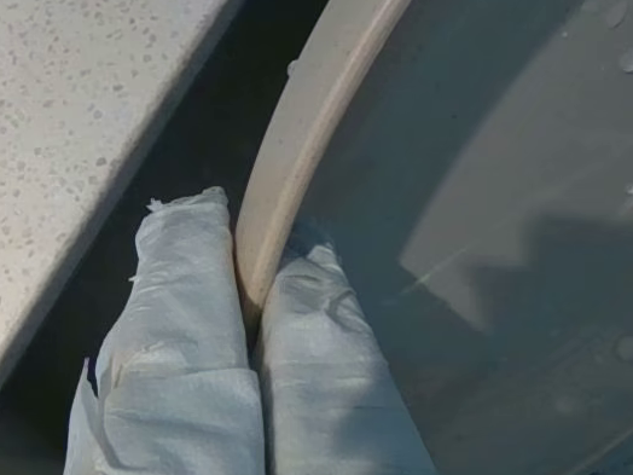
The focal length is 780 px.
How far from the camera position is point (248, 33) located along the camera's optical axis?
33.3 centimetres

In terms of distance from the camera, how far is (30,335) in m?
0.285

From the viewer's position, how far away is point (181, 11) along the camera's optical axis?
30.1cm

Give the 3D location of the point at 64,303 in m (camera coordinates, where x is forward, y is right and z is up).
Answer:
(0.302, -0.102, -0.027)

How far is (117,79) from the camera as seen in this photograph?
297 millimetres

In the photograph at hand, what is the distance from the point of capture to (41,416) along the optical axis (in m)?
0.323

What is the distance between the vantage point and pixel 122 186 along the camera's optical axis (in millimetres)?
295

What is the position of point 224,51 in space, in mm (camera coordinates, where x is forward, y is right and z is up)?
(322, -39, 76)

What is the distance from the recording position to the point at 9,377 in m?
0.299

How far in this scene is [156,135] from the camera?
11.85 inches

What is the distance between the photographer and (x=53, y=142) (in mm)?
293
